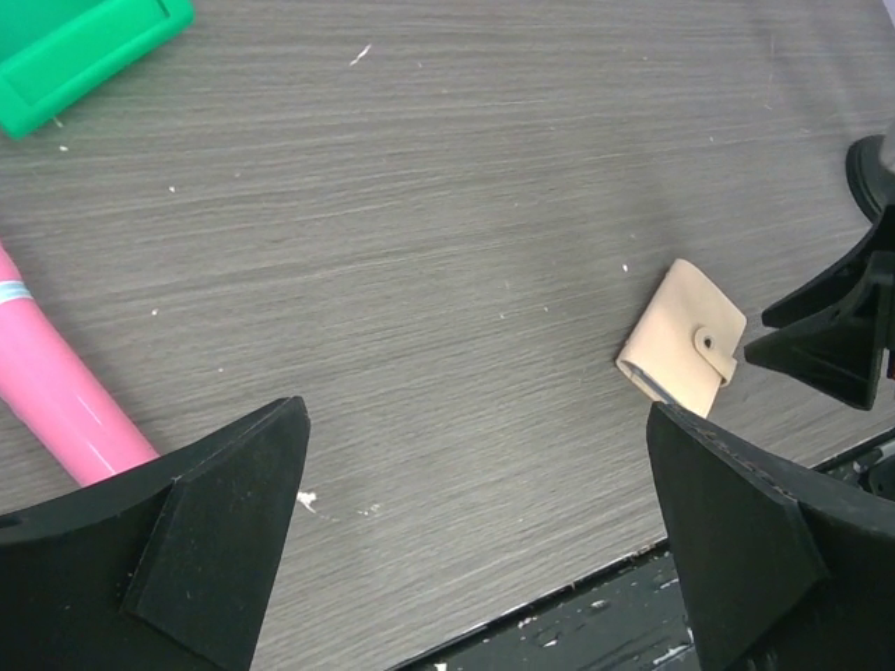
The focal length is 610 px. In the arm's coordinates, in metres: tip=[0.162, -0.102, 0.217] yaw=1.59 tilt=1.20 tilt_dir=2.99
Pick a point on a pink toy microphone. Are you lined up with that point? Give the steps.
Pink toy microphone: pixel (9, 352)
Going straight down, the gripper lands at: (329, 472)
Gap right in the image ≈ -0.146 m
Gap up in the image ≈ 0.044 m
Image right, in the arm's axes = (cos(yaw), sin(yaw)) = (cos(1.59), sin(1.59)) = (-0.019, 1.000)
Image up, in the arm's axes = (-sin(yaw), cos(yaw)) = (-1.000, -0.019)
Move = gap right * image right + gap up * image up = -0.146 * (-0.019, 1.000) + 0.044 * (-1.000, -0.019) = (-0.041, -0.147) m
Target = tip + move = (0.162, -0.102) + (-0.041, -0.147) = (0.121, -0.249) m
Length of the move = sqrt((-0.041)^2 + (-0.147)^2) = 0.153 m
Lined up (within 0.02 m)? 0.153 >= 0.02, so no
